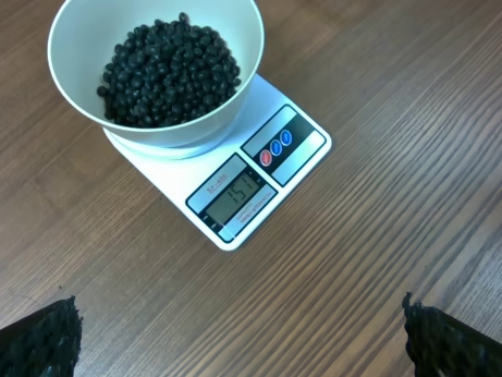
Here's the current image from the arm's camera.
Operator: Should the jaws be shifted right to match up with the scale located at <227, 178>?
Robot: no
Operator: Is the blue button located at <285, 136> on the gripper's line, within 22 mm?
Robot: no
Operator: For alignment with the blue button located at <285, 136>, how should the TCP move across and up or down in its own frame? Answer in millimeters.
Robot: 33 mm to the right / 26 mm down
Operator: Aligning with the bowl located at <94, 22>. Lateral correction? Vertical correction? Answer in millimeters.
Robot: 137 mm to the left / 74 mm up
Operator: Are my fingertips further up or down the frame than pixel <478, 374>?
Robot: up
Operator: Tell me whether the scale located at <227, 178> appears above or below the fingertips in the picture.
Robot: above
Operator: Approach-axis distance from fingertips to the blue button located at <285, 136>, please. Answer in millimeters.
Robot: about 260 mm
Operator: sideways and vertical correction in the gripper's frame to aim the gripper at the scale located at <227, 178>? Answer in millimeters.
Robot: 22 mm to the left / 55 mm down
